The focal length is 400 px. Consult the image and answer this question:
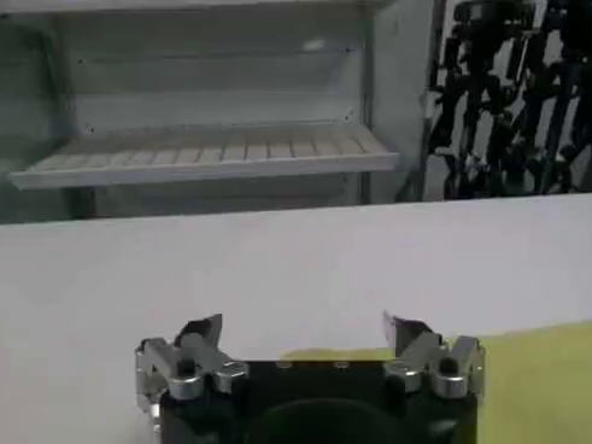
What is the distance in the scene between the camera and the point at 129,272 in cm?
38.6

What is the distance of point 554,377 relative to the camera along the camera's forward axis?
0.263 meters

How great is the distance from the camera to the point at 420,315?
0.323m

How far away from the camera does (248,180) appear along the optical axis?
50.50 inches

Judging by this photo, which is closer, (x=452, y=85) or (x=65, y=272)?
(x=65, y=272)

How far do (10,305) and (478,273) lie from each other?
425 millimetres

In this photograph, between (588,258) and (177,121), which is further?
(177,121)

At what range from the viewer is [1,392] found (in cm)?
25.2

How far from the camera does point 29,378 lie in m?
0.264

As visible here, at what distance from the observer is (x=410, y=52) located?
86.5 centimetres

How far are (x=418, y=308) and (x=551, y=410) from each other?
113mm

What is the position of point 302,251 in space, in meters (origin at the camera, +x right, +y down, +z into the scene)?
(0.006, 0.031, 0.420)

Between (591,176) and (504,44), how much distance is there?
61.6 centimetres

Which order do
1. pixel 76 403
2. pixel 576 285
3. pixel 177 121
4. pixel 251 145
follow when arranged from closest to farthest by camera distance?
pixel 76 403 < pixel 576 285 < pixel 251 145 < pixel 177 121

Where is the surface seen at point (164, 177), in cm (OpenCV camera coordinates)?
(-30.5, -10.2, 90.9)

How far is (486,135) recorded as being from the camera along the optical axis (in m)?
1.026

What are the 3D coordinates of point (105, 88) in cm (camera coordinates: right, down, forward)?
(-57.4, -40.0, 117.4)

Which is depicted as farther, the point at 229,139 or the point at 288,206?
the point at 288,206

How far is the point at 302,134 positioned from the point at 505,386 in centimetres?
96.3

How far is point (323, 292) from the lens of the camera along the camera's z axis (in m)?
0.354

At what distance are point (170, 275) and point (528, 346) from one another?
0.305m

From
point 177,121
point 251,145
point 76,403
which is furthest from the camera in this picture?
point 177,121

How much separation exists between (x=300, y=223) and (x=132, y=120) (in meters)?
0.952
